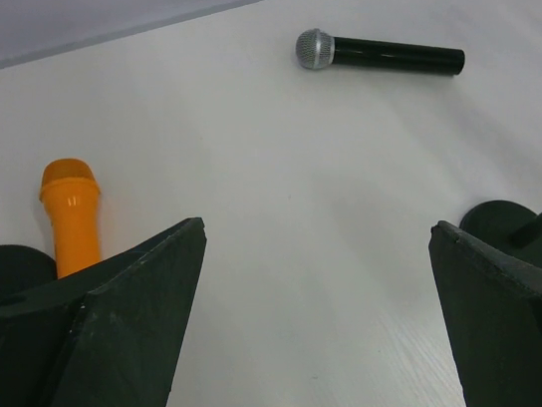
* **distance, fingertips to the orange microphone:** 30 cm.
